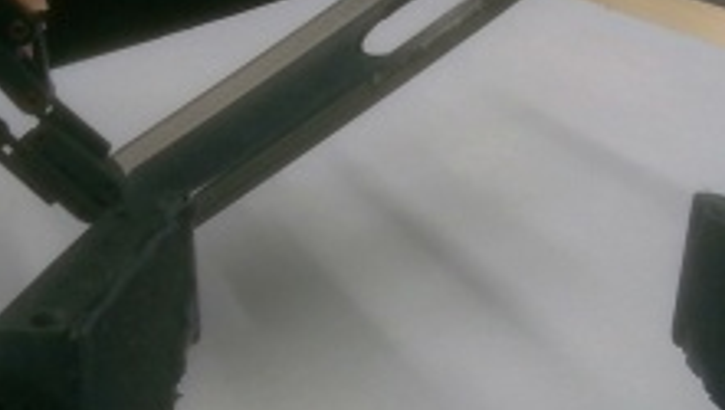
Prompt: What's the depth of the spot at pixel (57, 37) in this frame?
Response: 45.2 inches

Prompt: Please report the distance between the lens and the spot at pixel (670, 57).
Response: 17.0 inches

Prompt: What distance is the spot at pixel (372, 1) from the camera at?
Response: 11.3 inches

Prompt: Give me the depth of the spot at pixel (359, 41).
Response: 11.0 inches

